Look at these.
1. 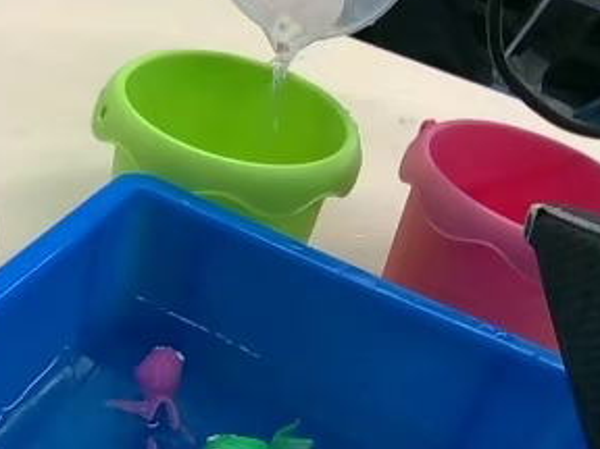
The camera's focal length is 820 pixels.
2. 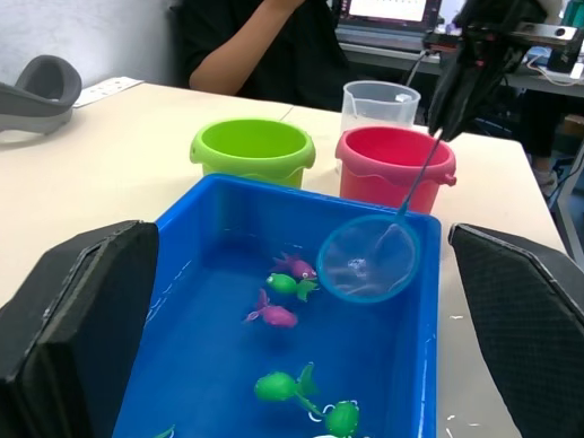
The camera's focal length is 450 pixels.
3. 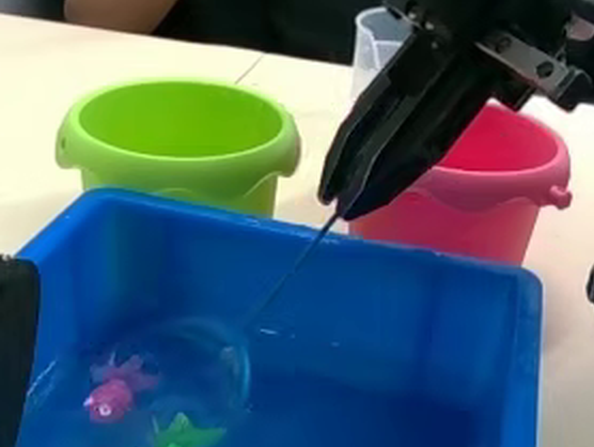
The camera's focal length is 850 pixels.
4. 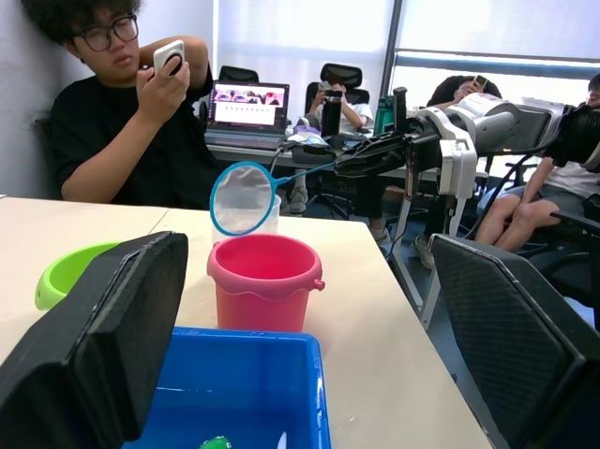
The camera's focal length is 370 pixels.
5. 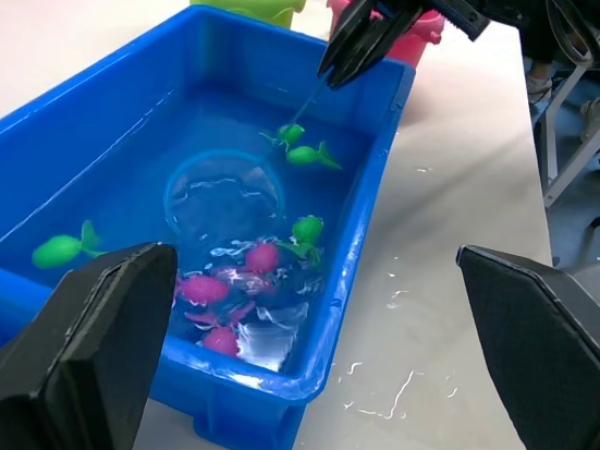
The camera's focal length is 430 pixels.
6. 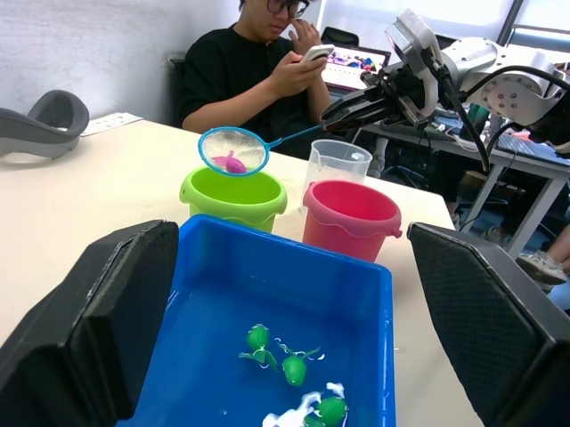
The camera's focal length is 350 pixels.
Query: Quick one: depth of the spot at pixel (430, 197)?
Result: 70.2 cm
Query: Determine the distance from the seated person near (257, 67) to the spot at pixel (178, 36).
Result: 21.6 cm
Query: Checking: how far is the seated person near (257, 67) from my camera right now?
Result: 94.8 cm
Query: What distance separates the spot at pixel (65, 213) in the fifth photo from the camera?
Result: 25.3 cm
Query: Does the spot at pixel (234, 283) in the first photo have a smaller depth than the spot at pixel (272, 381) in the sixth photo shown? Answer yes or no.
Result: no
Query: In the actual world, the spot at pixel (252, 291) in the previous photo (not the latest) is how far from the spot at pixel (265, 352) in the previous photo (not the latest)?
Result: 3.5 cm
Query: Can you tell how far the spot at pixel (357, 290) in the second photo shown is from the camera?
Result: 30.7 cm
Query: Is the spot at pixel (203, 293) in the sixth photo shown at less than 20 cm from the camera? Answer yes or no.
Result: no
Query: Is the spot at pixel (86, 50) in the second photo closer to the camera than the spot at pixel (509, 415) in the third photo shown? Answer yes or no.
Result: no
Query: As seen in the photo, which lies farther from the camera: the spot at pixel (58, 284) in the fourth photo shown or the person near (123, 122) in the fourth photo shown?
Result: the person near (123, 122) in the fourth photo shown
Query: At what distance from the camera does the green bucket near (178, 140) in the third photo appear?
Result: 47.4 cm
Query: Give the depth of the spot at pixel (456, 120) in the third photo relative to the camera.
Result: 30.1 cm
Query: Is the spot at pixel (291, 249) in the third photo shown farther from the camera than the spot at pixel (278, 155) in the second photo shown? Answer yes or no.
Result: no
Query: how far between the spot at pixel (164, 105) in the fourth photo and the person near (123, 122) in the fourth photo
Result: 16.5 cm
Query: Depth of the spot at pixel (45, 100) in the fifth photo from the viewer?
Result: 22.8 cm
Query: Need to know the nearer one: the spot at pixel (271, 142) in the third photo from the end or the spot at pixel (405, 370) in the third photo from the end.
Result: the spot at pixel (405, 370) in the third photo from the end
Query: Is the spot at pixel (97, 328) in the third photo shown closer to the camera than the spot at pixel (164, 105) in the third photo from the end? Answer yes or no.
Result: yes
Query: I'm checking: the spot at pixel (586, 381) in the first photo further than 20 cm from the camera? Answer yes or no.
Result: no
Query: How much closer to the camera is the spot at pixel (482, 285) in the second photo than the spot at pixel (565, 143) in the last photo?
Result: 27.9 cm
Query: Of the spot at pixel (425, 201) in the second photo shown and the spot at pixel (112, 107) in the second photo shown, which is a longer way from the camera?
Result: the spot at pixel (112, 107) in the second photo shown
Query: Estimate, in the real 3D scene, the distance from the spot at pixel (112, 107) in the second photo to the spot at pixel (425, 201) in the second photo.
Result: 58.4 cm
